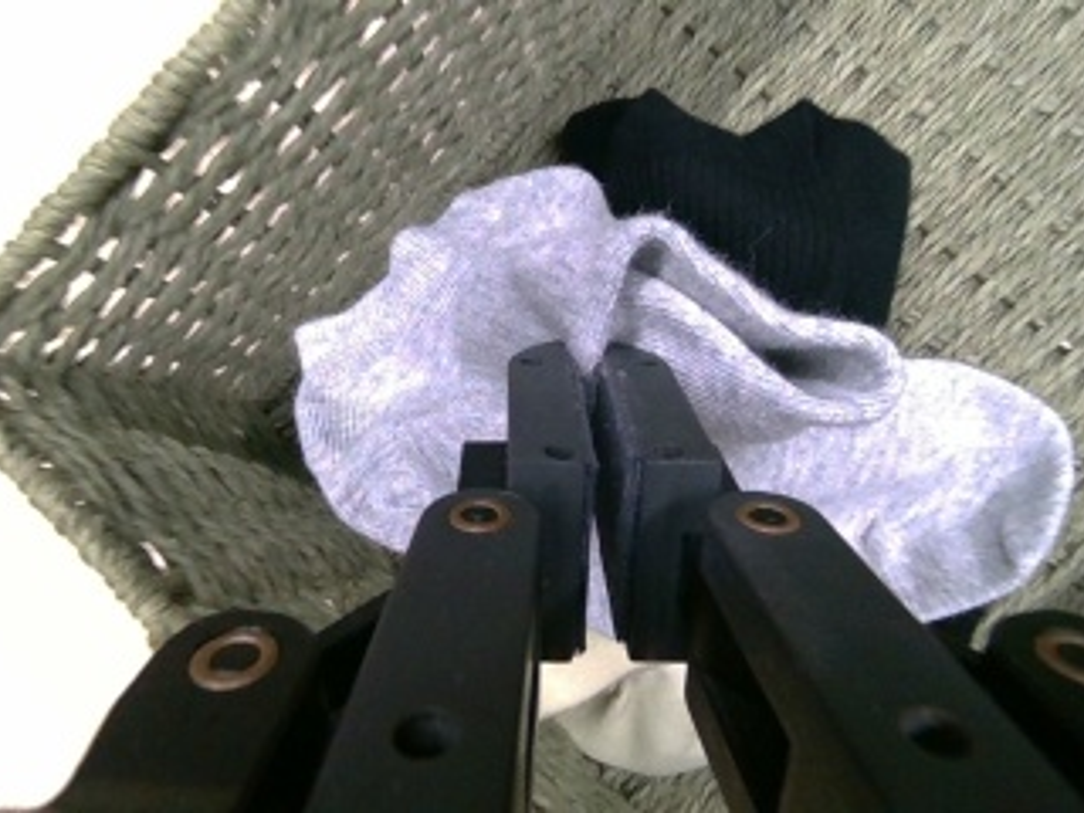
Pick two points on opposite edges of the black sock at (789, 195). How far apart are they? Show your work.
Actual span ≈ 9.1 cm
Edges: (601, 102), (898, 250)
Apparent span = √((898 - 601)² + (250 - 102)²) = 332 px
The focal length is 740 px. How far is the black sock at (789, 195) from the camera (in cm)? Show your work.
Distance from the camera = focal length × actual span / apparent span = 740 × 9.1 / 332 = 20.3 cm
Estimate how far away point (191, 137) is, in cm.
13.7
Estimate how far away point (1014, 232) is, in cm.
21.4
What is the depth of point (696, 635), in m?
0.08
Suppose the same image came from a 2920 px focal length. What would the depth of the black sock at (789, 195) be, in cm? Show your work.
Distance from the camera = focal length × actual span / apparent span = 2920 × 9.1 / 332 = 80.0 cm
